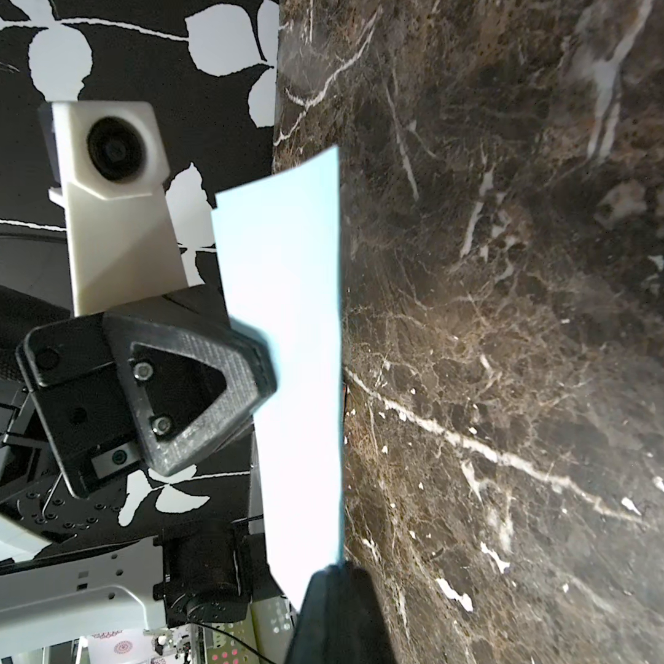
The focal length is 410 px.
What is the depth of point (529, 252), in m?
0.173
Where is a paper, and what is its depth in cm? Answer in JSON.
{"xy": [276, 219], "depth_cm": 9.9}
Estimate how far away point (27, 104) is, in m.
0.486
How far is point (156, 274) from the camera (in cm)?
17.5
